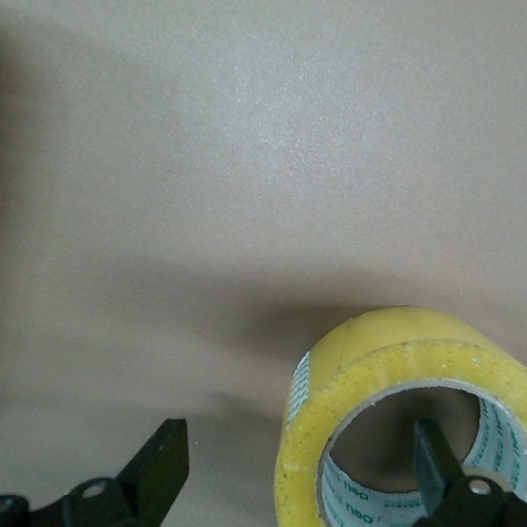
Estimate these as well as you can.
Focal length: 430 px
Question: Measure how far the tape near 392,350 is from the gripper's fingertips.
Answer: Roughly 5.8cm.

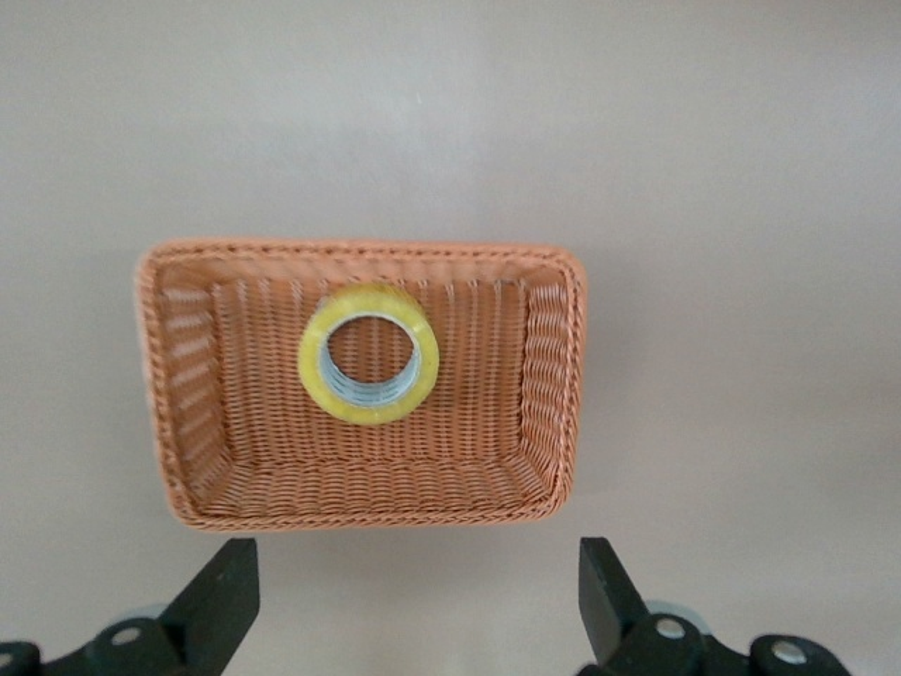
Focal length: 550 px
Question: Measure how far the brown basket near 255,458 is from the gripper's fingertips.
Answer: Roughly 38.5cm.

